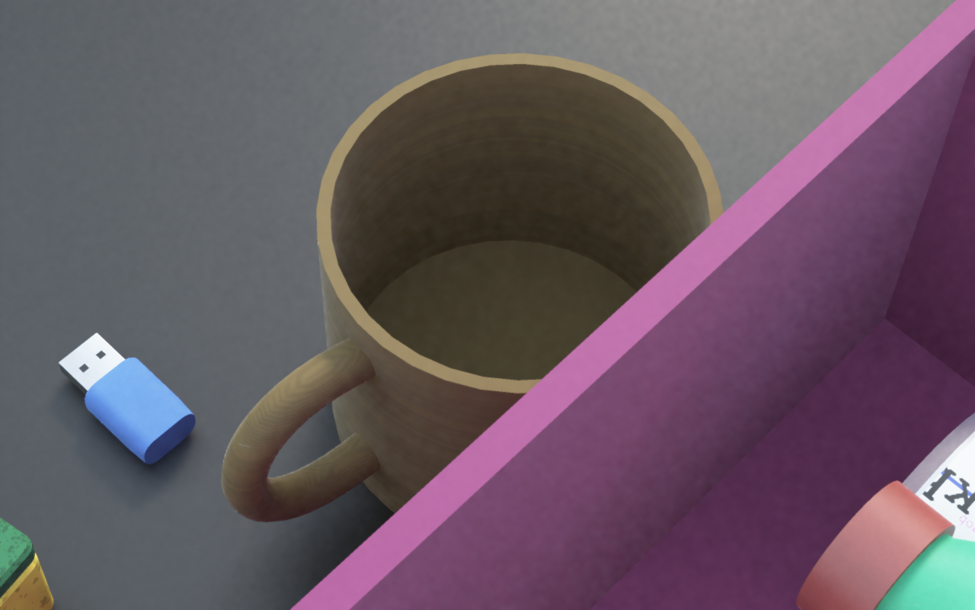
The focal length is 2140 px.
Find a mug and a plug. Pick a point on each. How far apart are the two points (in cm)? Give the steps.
Mug: at (469, 265), depth ≈ 53.6 cm
Plug: at (128, 399), depth ≈ 50.7 cm
Difference in the image plane ≈ 8.7 cm
Depth difference = 53.6 - 50.7 = 2.9 cm
Total distance = √(difference in the image plane² + depth difference²) = √(8.7² + 2.9²) = 9.2 cm
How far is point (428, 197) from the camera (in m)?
0.514
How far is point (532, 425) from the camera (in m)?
0.381
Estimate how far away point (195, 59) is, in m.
0.573
